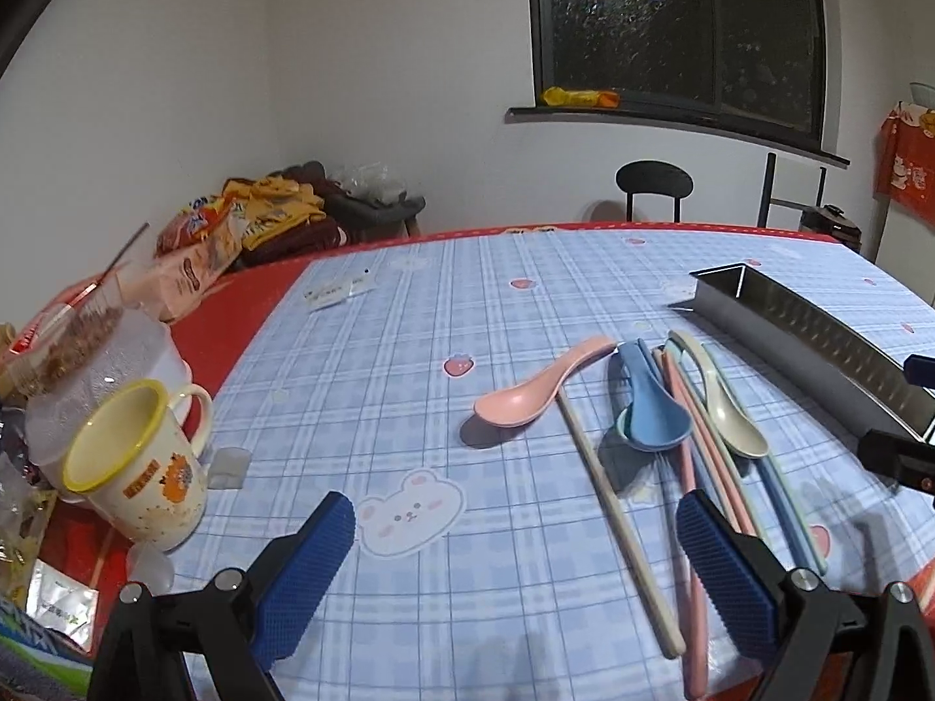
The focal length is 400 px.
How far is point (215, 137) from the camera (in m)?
0.637
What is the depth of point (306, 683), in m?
0.135
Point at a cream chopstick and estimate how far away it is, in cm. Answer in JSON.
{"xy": [660, 615], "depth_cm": 16.3}
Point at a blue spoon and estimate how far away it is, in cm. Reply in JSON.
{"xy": [656, 423], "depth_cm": 23.5}
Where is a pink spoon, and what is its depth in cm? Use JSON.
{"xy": [518, 406], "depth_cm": 26.7}
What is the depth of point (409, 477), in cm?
24.1
